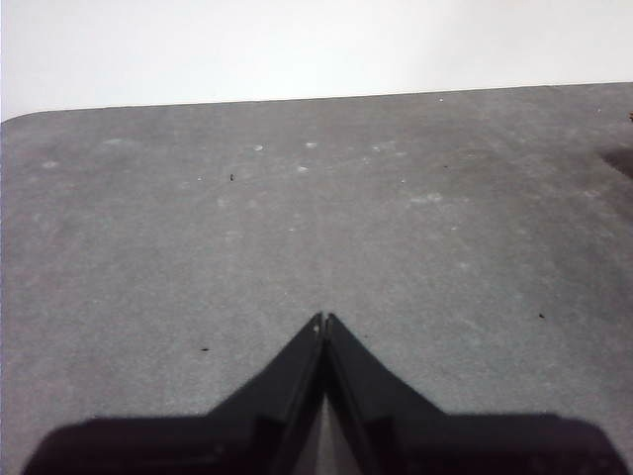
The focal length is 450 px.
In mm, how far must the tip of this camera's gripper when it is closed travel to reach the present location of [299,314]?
171

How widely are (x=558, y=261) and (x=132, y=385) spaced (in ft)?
1.014

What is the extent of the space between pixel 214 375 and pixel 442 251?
0.200m

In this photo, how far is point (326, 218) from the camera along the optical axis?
0.407 meters

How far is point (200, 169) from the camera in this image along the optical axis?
497mm

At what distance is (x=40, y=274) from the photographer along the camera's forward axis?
13.40 inches

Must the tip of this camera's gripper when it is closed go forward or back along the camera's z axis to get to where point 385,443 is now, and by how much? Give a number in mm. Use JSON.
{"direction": "back", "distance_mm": 72}

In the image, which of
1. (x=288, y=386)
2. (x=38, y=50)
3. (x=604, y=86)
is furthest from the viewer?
(x=604, y=86)

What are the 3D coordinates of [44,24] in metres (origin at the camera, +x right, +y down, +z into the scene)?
(-0.383, -0.293, 0.614)

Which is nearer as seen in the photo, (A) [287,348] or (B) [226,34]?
(A) [287,348]

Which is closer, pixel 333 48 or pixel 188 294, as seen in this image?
pixel 188 294

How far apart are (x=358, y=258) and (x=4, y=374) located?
0.241 meters

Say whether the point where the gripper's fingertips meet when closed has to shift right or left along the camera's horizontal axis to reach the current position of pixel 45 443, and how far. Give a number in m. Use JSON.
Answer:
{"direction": "left", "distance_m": 0.034}

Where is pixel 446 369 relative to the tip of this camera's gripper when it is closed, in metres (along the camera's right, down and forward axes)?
(0.071, 0.049, 0.129)

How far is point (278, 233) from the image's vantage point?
387 millimetres

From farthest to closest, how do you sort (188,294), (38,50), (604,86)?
(604,86) → (38,50) → (188,294)

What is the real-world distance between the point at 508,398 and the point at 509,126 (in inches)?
17.46

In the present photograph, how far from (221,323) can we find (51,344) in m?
0.103

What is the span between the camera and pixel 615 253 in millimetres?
354

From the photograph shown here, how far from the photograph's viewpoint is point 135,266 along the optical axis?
0.348 m

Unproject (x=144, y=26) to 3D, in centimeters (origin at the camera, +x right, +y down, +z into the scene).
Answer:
(-25.1, -29.7, 63.2)

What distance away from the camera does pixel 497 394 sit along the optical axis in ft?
0.808

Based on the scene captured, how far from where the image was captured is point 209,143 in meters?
0.559

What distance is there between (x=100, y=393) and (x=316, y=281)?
0.153m

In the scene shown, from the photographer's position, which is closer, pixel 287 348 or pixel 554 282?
pixel 287 348

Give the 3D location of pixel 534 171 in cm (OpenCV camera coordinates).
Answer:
(22.4, -7.1, 48.0)

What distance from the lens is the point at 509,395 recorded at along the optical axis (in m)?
0.246
